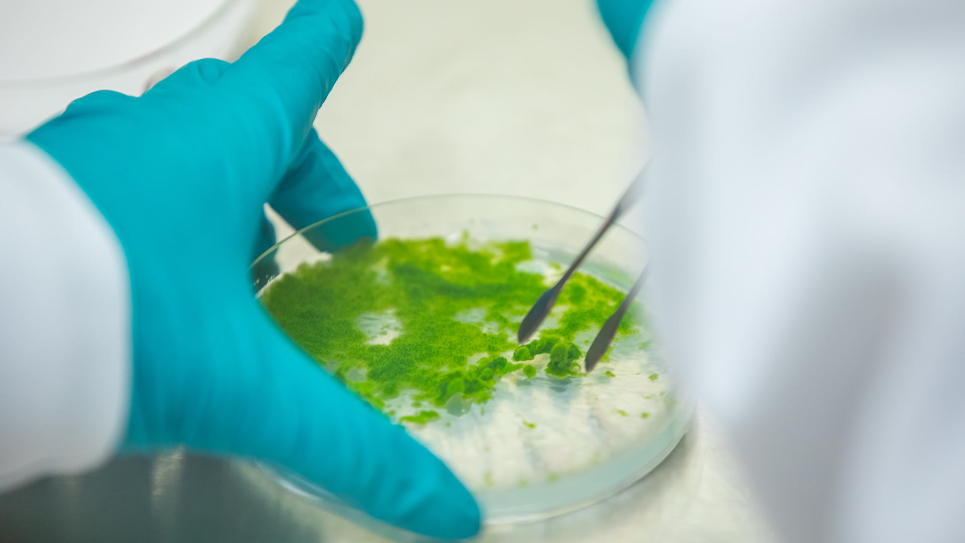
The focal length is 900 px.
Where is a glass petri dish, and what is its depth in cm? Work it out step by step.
Position in the image: (538, 411)
Endpoints: (372, 206), (630, 484)
Apparent span = sqrt((630 - 372)**2 + (484 - 206)**2) = 379 px
Physical span ~ 8.2 cm
Distance from the camera = focal length * physical span / apparent span = 900 * 8.2 / 379 = 19.5 cm
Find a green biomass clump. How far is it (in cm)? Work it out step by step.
Position in the image: (434, 318)
Endpoints: (266, 309), (637, 324)
Apparent span = sqrt((637 - 266)**2 + (324 - 309)**2) = 371 px
Physical span ~ 8.9 cm
Distance from the camera = focal length * physical span / apparent span = 900 * 8.9 / 371 = 21.6 cm
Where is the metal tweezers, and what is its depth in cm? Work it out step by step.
Position in the image: (557, 288)
Endpoints: (520, 344), (642, 172)
Apparent span = sqrt((642 - 520)**2 + (344 - 172)**2) = 211 px
Physical span ~ 4.7 cm
Distance from the camera = focal length * physical span / apparent span = 900 * 4.7 / 211 = 20.0 cm
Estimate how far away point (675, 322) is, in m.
0.12
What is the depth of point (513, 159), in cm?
29.2
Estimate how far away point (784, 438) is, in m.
0.11
